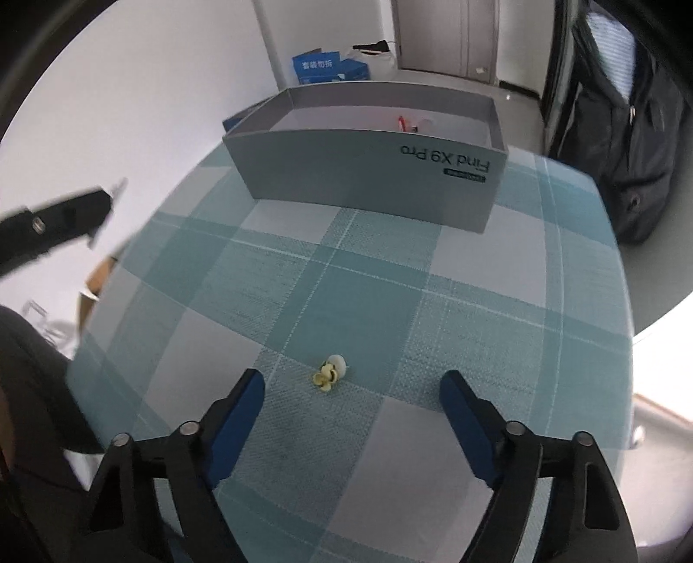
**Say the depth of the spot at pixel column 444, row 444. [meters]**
Looks like 0.104 meters.

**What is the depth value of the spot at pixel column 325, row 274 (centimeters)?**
Maybe 15.5 centimeters.

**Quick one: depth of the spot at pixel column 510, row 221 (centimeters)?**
Close to 15.6 centimeters.

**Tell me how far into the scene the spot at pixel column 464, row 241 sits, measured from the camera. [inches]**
I'd say 6.0 inches.

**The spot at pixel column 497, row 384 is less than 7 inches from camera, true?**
yes

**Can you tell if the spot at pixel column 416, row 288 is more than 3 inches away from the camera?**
yes

